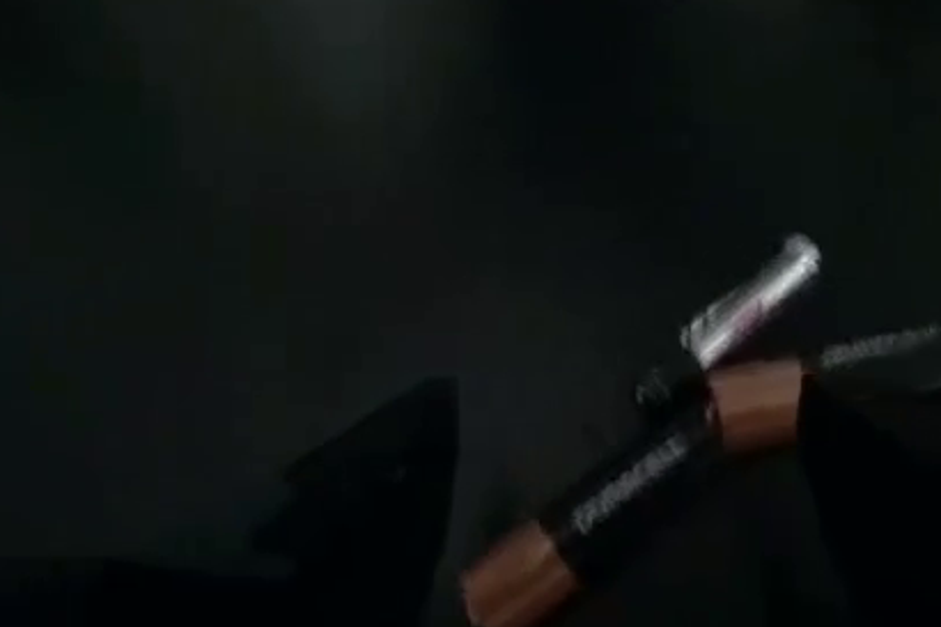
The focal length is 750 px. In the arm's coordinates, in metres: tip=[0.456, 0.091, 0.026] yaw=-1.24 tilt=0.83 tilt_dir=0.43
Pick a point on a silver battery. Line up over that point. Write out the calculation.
Silver battery: pixel (751, 306)
Where the gripper would land: (627, 441)
Offset right in the image ≈ 0.025 m
Offset up in the image ≈ 0.026 m
Image right, in the arm's axes = (cos(yaw), sin(yaw)) = (cos(-1.24), sin(-1.24)) = (0.325, -0.946)
Image up, in the arm's axes = (-sin(yaw), cos(yaw)) = (0.946, 0.325)
Move = offset right · image right + offset up · image up = 0.025 · (0.325, -0.946) + 0.026 · (0.946, 0.325) = (0.033, -0.015) m
New position = tip + move = (0.456, 0.091) + (0.033, -0.015) = (0.489, 0.076) m
Length of the move = √(0.033² + (-0.015)²) = 0.036 m
Lined up already (within 0.02 m)? 0.036 ≥ 0.02, so no
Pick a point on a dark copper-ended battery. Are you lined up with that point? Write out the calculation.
Dark copper-ended battery: pixel (600, 513)
Where the gripper would land: (627, 441)
Offset right in the image ≈ -0.004 m
Offset up in the image ≈ -0.012 m
Image right, in the arm's axes = (cos(yaw), sin(yaw)) = (cos(-1.24), sin(-1.24)) = (0.325, -0.946)
Image up, in the arm's axes = (-sin(yaw), cos(yaw)) = (0.946, 0.325)
Move = offset right · image right + offset up · image up = -0.004 · (0.325, -0.946) + (-0.012) · (0.946, 0.325) = (-0.013, 0.000) m
New position = tip + move = (0.456, 0.091) + (-0.013, 0.000) = (0.443, 0.091) m
Length of the move = √((-0.013)² + 0.000²) = 0.013 m
Lined up (within 0.02 m)? 0.013 < 0.02, so yes
